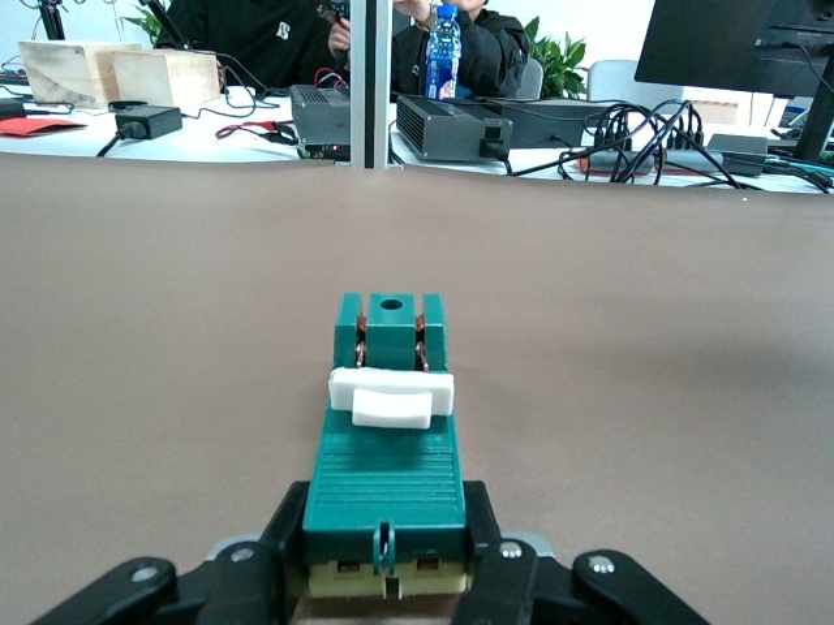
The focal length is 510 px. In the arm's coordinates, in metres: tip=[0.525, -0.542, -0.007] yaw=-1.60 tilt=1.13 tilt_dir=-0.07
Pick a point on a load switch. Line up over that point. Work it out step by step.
Load switch: at (391, 409)
Where the gripper would land: (389, 508)
Gap right in the picture ≈ 0.000 m
Gap up in the picture ≈ 0.003 m
Picture right, in the arm's axes = (cos(yaw), sin(yaw)) = (cos(-1.60), sin(-1.60)) = (-0.029, -1.000)
Picture up, in the arm's axes = (-sin(yaw), cos(yaw)) = (1.000, -0.029)
Move = gap right × picture right + gap up × picture up = 0.000 × (-0.029, -1.000) + 0.003 × (1.000, -0.029) = (0.003, 0.000) m
Goal = tip + move = (0.525, -0.542) + (0.003, 0.000) = (0.528, -0.542) m
Length of the move = √(0.003² + 0.000²) = 0.003 m
Lined up before moving (within 0.02 m)? 0.003 < 0.02, so yes
